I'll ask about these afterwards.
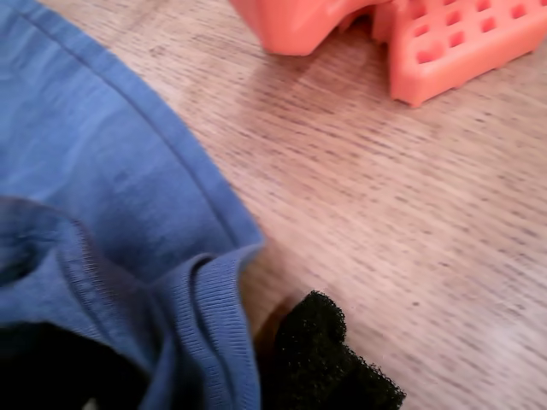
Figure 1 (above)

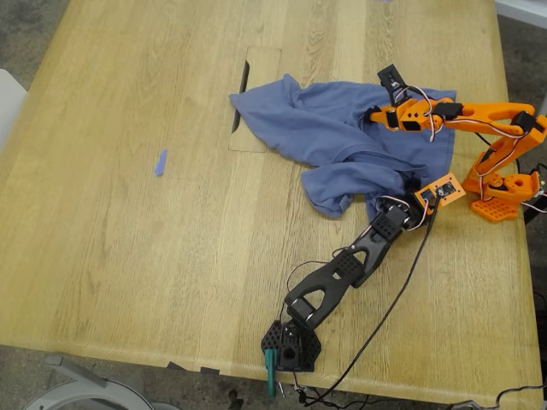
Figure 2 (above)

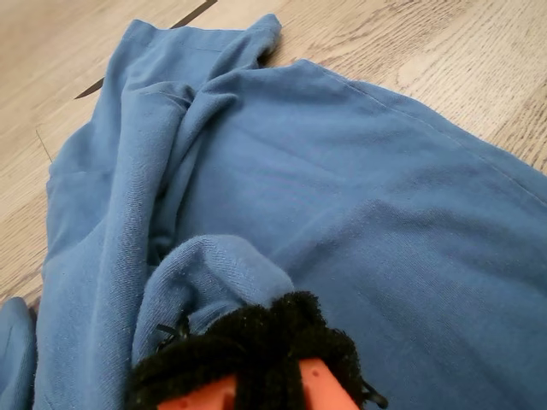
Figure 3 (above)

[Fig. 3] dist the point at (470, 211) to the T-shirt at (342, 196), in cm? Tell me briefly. A string stretched from the point at (470, 211) to the T-shirt at (342, 196) would measure 5.9cm.
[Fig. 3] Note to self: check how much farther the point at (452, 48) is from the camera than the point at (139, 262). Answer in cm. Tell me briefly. Relative to the camera, the point at (452, 48) is deeper than the point at (139, 262) by 4.6cm.
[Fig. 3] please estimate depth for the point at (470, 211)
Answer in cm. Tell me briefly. Measured from the camera, the point at (470, 211) is 13.8cm away.
